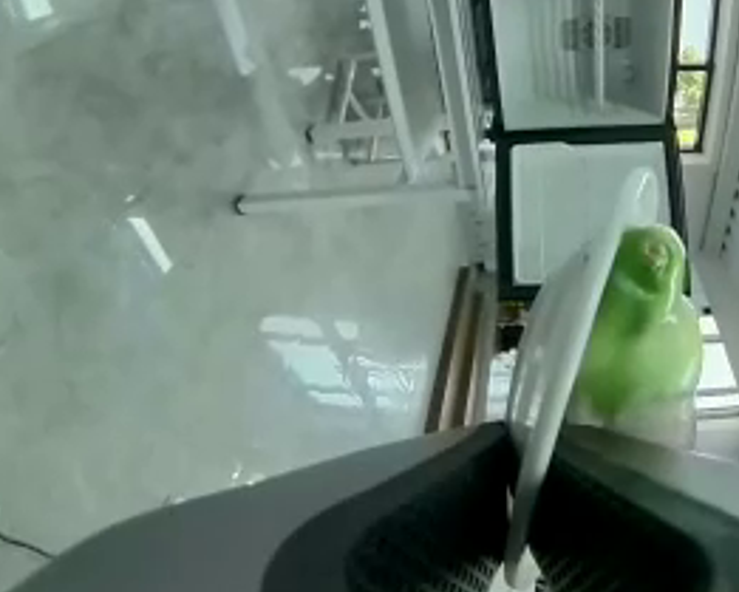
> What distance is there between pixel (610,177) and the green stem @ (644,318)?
3.0 feet.
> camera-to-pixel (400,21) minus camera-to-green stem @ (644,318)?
2.7 feet.
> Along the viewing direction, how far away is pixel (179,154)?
3.6 feet.
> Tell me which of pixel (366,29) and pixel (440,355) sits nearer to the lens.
Pixel (366,29).
